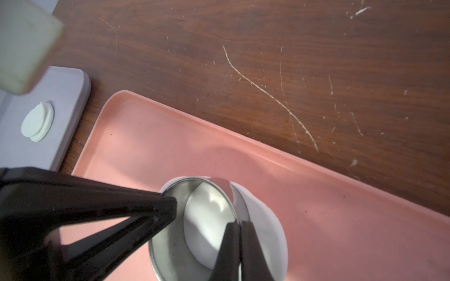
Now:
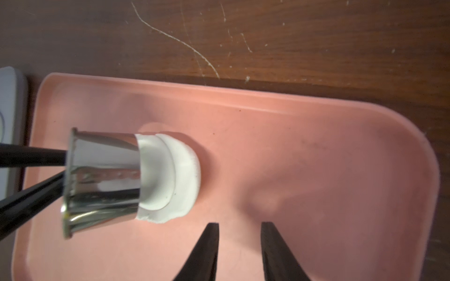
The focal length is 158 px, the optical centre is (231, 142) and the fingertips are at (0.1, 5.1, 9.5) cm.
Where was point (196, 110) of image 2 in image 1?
[286, 178]
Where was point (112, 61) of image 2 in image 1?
[190, 94]
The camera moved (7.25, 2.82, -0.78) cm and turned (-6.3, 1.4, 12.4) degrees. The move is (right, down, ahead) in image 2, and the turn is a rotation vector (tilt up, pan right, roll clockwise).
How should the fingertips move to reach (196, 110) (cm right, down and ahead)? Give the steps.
Match in image 1: (286, 178)
Lens distortion: small
Corrected for the turn = (286, 178) rotated by (6.3, -1.4, -12.4) degrees = (285, 148)
Parallax in x = 285 - 196 = 89 px
Pixels from centre = 285 - 231 = 54 px
Depth = (focal length × move right - pixels from centre × move ahead) / parallax = (158 × 7.25 - 54 × (-0.78)) / 89 = (1145.5 - (-42.12)) / 89 = 1187.62 / 89 = 13.3 cm
Right of the camera = (x - centre x) × depth / focal length = (196 - 231) × 13.3 / 158 = -2.9 cm
Down from the camera = (y - centre y) × depth / focal length = (110 - 142) × 13.3 / 158 = -2.7 cm
From the fingertips = (right, down, depth) - fingertips = (-2.9, -2.7, 13.3) - (0.1, 5.1, 9.5) = (-3.0, -7.8, 3.8) cm
Between the fingers? no
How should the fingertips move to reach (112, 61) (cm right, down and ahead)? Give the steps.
Match in image 1: (190, 94)
Lens distortion: small
Corrected for the turn = (190, 94) rotated by (6.3, -1.4, -12.4) degrees = (173, 85)
Parallax in x = 173 - 112 = 61 px
Pixels from centre = 173 - 231 = -58 px
Depth = (focal length × move right - pixels from centre × move ahead) / parallax = (158 × 7.25 - (-58) × (-0.78)) / 61 = (1145.5 - 45.24) / 61 = 1100.26 / 61 = 18.0 cm
Right of the camera ≈ -13.7 cm
Down from the camera ≈ -8.7 cm
From the fingertips = (right, down, depth) - fingertips = (-13.7, -8.7, 18.0) - (0.1, 5.1, 9.5) = (-13.8, -13.8, 8.5) cm
Between the fingers? no
